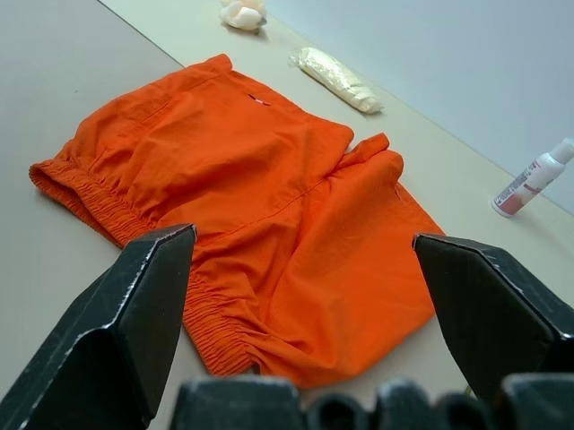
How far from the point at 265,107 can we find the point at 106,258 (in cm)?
26.4

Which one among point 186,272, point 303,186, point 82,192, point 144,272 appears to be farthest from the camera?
point 303,186

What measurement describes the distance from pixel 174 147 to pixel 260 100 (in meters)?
0.161

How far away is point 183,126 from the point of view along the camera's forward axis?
34.8 cm

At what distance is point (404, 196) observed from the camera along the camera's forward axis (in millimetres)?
420

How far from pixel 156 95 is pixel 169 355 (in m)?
0.347

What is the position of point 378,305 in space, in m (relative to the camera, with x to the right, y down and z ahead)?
(0.077, 0.075, 0.288)

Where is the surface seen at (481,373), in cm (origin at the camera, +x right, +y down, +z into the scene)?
(4.1, 3.3, 7.3)

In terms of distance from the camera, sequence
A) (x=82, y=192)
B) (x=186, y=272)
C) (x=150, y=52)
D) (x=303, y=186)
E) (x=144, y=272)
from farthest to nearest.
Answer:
(x=150, y=52)
(x=303, y=186)
(x=82, y=192)
(x=186, y=272)
(x=144, y=272)

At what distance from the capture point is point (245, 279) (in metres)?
0.259

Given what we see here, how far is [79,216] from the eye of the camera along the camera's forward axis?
0.885 feet

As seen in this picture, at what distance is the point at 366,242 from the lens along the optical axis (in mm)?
346

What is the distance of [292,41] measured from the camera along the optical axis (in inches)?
28.44

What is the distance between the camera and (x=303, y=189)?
0.355 m

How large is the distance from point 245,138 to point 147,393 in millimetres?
330

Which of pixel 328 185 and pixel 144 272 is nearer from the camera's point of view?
pixel 144 272

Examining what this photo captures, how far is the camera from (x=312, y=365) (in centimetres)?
21.9

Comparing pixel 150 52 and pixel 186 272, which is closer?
pixel 186 272

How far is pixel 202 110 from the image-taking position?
0.381 metres

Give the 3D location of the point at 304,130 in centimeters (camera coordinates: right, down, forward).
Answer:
(2.5, -9.6, 41.1)

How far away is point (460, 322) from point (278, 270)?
0.210 meters

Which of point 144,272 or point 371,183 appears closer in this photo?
point 144,272

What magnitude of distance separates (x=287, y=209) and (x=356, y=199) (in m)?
0.078
